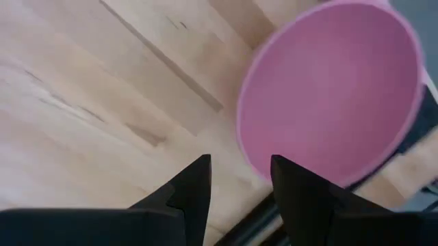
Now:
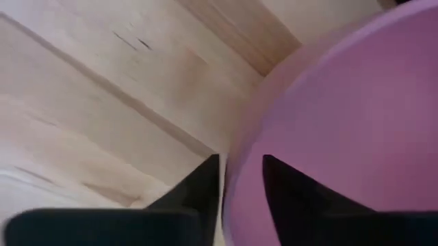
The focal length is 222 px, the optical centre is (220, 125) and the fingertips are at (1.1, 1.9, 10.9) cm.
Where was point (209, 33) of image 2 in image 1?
[223, 21]
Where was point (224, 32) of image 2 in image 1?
[231, 20]
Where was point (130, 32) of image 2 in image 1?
[175, 16]
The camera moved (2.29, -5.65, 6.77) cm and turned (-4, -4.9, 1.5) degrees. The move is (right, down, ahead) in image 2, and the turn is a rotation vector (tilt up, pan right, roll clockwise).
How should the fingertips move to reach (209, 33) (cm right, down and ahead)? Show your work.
Match in image 1: (223, 21)
Lens distortion: small
Without the rotation = (223, 21) rotated by (4, 4.9, -1.5) degrees = (239, 1)
Parallax in y = 1 − 33 = -32 px
Pixels from centre = 1 − 125 = -124 px
Depth = (focal length × move down − pixels from centre × move ahead) ÷ parallax = (222 × (-5.65) − (-124) × 6.77) ÷ (-32) = (-1254.3 − (-839.48)) ÷ (-32) = -414.82 ÷ (-32) = 13.0 cm
Right of the camera = (x − centre x) × depth ÷ focal length = (209 − 220) × 13.0 ÷ 222 = -0.6 cm
Down from the camera = (y − centre y) × depth ÷ focal length = (33 − 125) × 13.0 ÷ 222 = -5.4 cm
Offset = (right, down, depth) − fingertips = (-0.6, -5.4, 13.0) − (1.1, 1.9, 10.9) = (-1.7, -7.3, 2.1) cm
If I closed now, would that point be between the fingertips? no
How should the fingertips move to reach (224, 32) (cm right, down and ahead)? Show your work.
Match in image 1: (231, 20)
Lens distortion: small
Without the rotation = (231, 20) rotated by (4, 4.9, -1.5) degrees = (248, -1)
Parallax in y = -1 − 32 = -33 px
Pixels from centre = -1 − 125 = -126 px
Depth = (focal length × move down − pixels from centre × move ahead) ÷ parallax = (222 × (-5.65) − (-126) × 6.77) ÷ (-33) = (-1254.3 − (-853.02)) ÷ (-33) = -401.28 ÷ (-33) = 12.2 cm
Right of the camera = (x − centre x) × depth ÷ focal length = (224 − 220) × 12.2 ÷ 222 = 0.2 cm
Down from the camera = (y − centre y) × depth ÷ focal length = (32 − 125) × 12.2 ÷ 222 = -5.1 cm
Offset = (right, down, depth) − fingertips = (0.2, -5.1, 12.2) − (1.1, 1.9, 10.9) = (-0.9, -7.0, 1.3) cm
If I closed now, would that point be between the fingertips? no
